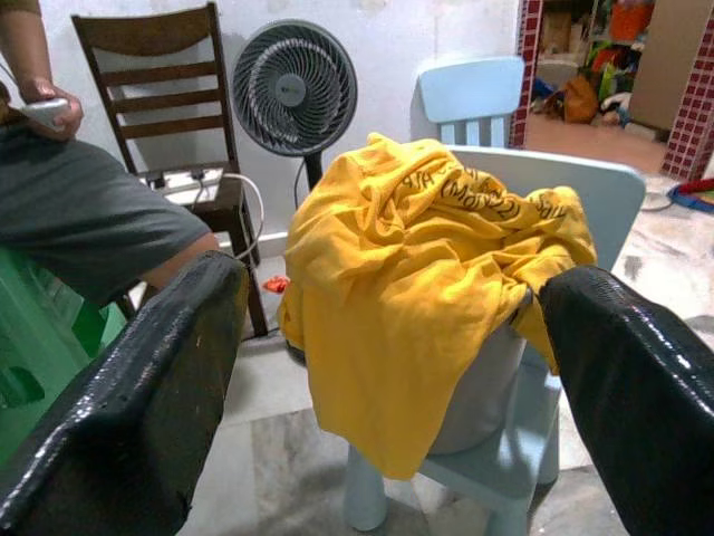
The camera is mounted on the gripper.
[request] Which is at less depth: the shirt located at (413, 290) or pixel (293, 260)?
[reply] the shirt located at (413, 290)
[request] Distance from pixel (351, 288) to the shirt located at (413, 290) in mm? A rough figure will do.
[reply] 65 millimeters
[request] Is pixel (327, 322) at less than 220 millimeters from the camera?
[reply] no
[request] How far away from the viewer does pixel (351, 288) sit in mm? A rough figure will do.
[reply] 483 millimeters
[request] How far is pixel (293, 260) to pixel (327, 322) in mm? A rough figure will do.
[reply] 87 millimeters
[request] Checking: how far is pixel (39, 392) from pixel (692, 376) in mm? A rough figure will do.
[reply] 1042 millimeters
[request] Does pixel (39, 392) appear deeper in the image than pixel (692, 376)?
[reply] yes
